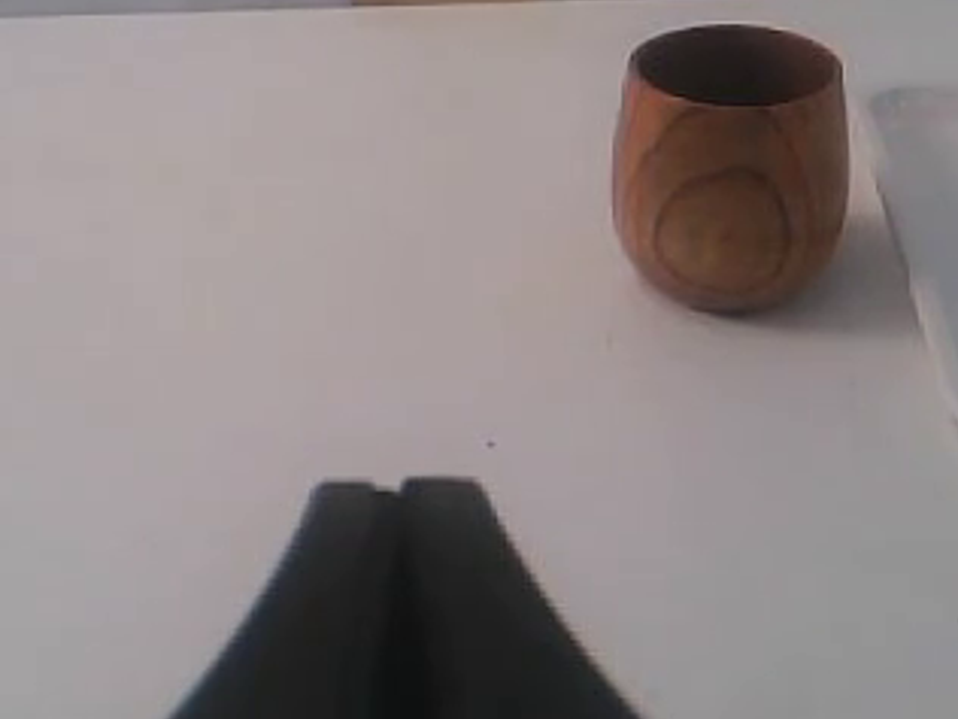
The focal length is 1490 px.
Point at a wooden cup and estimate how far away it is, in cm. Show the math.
Position in the image: (729, 150)
Endpoints: (613, 168), (847, 168)
Span in the image = 847 - 613 = 234 px
Actual span ~ 6.1 cm
Depth = focal length * actual span / span in the image = 1490 * 6.1 / 234 = 38.8 cm
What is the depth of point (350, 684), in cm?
8.5
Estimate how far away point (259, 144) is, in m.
0.526
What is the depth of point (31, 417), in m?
0.386
